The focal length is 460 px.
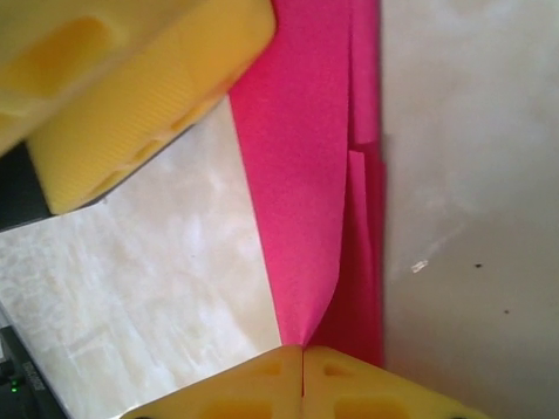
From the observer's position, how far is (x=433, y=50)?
0.224ft

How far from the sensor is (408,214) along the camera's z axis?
0.256 feet

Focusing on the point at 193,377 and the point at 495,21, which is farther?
the point at 193,377

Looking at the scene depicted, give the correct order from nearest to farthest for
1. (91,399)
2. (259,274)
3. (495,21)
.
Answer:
(495,21) < (259,274) < (91,399)

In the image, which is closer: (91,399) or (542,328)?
(542,328)

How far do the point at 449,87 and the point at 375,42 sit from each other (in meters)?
0.015

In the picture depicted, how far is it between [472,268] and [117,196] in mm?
140

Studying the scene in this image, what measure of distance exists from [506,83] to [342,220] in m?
0.037

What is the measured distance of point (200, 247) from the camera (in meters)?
0.136

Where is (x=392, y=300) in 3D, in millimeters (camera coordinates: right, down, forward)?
(21, 17, 85)

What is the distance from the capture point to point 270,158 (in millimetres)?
99

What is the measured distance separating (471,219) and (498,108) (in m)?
0.017

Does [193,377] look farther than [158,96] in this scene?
Yes

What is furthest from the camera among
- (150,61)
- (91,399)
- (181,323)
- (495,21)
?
(91,399)

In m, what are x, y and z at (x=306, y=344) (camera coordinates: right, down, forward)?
(0.005, 0.027, 0.093)

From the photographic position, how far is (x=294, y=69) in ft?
0.288

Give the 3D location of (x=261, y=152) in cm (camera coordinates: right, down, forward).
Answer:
(-0.4, -1.2, 10.0)

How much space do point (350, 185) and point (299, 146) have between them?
14mm

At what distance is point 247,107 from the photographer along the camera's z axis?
10.0 cm

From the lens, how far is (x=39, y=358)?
36.3 cm

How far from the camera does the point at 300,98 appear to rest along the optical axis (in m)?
0.088

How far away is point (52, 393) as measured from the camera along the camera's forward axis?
0.355 metres

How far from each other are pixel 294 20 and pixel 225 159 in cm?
4.3
